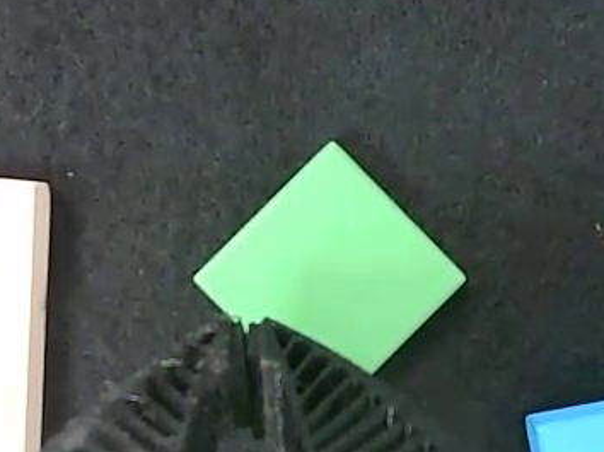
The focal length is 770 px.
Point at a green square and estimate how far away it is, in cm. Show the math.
Position in the image: (333, 260)
Edge pixels: (261, 208), (399, 346)
Span in pixels = √((399 − 261)² + (346 − 208)²) = 195 px
Real span ≈ 3.5 cm
Depth = focal length × real span / span in pixels = 770 × 3.5 / 195 = 13.8 cm
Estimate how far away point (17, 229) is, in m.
0.14
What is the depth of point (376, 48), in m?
0.15
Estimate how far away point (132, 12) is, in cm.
14.5
